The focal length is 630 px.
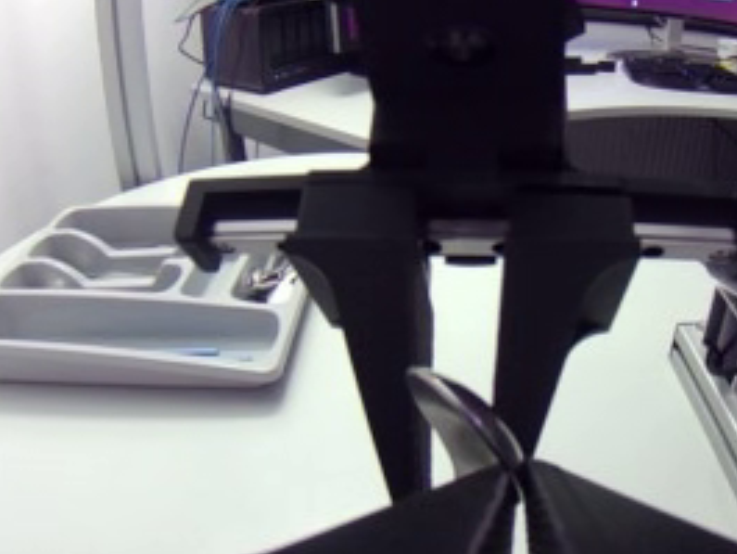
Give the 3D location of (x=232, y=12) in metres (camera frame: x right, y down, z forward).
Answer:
(-0.327, -0.579, 1.301)

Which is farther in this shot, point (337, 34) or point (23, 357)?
point (337, 34)

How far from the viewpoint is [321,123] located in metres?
1.149

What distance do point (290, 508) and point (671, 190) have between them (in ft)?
1.117

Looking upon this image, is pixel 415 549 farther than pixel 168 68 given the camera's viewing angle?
No

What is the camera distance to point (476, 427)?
110mm

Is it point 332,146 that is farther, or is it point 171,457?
point 332,146

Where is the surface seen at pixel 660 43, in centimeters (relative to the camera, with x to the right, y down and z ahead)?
(90.0, -77.7, 177.7)

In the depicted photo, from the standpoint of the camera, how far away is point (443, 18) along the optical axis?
119 millimetres

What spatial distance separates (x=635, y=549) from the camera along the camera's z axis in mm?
54

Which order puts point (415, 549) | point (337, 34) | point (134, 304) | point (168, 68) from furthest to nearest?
point (168, 68)
point (337, 34)
point (134, 304)
point (415, 549)

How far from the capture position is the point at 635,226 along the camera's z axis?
152 millimetres

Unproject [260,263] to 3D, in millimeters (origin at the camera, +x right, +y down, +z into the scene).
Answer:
(-116, -15, 666)

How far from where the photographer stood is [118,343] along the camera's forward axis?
58.7 cm

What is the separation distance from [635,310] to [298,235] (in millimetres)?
501

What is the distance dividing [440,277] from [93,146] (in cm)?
90.6

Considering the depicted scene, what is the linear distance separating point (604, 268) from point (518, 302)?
22 mm

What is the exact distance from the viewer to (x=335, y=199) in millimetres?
155

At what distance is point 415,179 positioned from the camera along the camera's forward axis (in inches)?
6.15

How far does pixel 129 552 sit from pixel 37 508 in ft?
0.334

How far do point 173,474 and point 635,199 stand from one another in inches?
15.67

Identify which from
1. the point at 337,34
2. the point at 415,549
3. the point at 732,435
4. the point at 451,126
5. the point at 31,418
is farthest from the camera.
the point at 337,34

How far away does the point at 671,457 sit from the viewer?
0.404m
